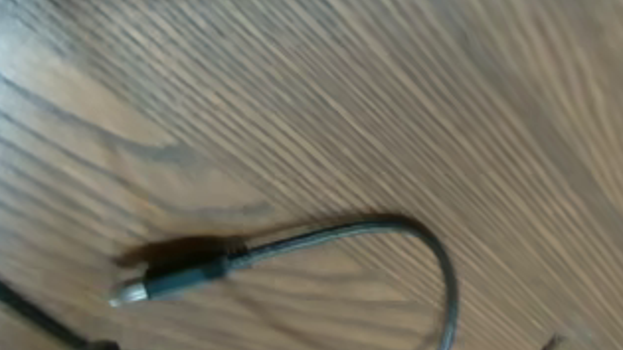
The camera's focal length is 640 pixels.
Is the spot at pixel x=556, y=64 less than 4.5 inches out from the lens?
No
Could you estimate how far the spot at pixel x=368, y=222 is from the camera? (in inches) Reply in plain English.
It's roughly 9.3 inches from the lens.
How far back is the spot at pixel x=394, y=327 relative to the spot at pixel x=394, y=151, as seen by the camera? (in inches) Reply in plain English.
Around 2.8 inches deeper.
